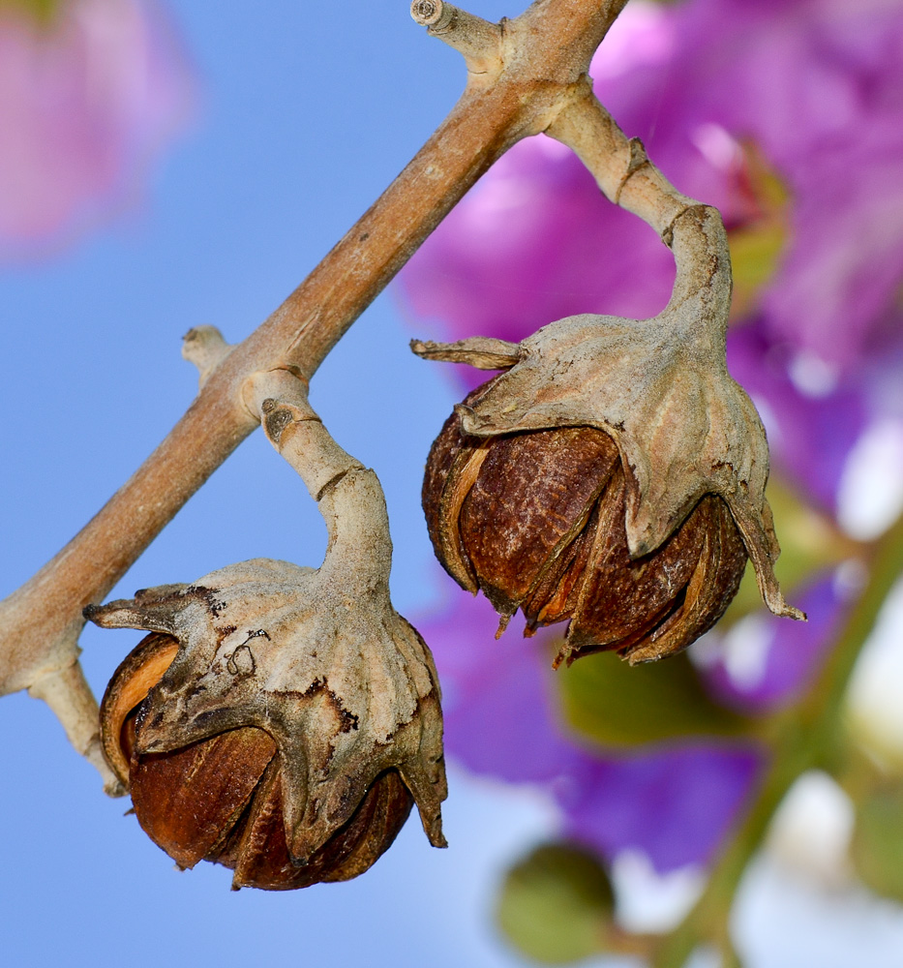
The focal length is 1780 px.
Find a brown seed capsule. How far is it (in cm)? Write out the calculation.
Pixel: (613, 468)
Edges: (558, 658), (702, 205)
Apparent size = sqrt((702 - 558)^2 + (658 - 205)^2) = 475 px
Actual size ≈ 2.8 cm
Distance = focal length * actual size / apparent size = 1780 * 2.8 / 475 = 10.5 cm
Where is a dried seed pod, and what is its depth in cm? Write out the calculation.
Pixel: (283, 692)
Edges: (255, 886), (302, 386)
Apparent size = sqrt((302 - 255)^2 + (886 - 386)^2) = 502 px
Actual size ≈ 3.0 cm
Distance = focal length * actual size / apparent size = 1780 * 3.0 / 502 = 10.6 cm
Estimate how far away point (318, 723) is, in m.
0.10
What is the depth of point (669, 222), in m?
0.11
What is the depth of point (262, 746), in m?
0.10
